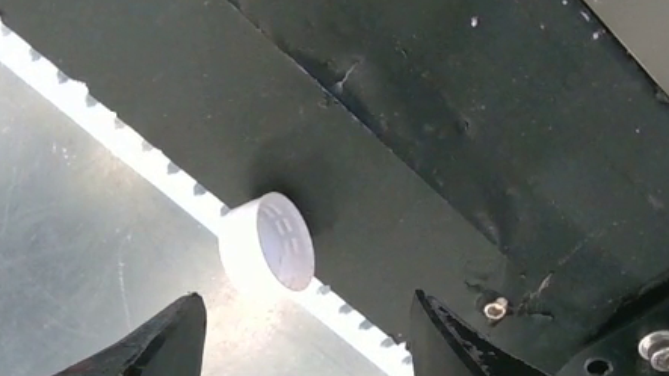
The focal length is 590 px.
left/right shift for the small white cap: Left 0.012 m
